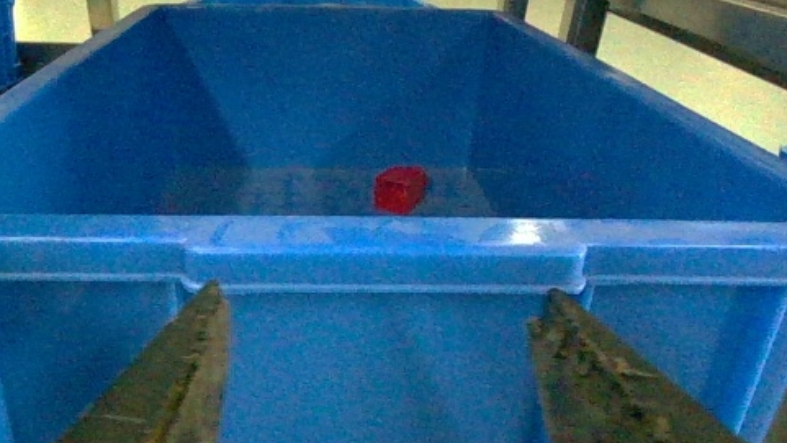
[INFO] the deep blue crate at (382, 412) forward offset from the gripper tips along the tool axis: 7.4cm
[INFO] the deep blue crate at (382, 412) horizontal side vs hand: right
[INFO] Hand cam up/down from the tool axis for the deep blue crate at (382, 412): down
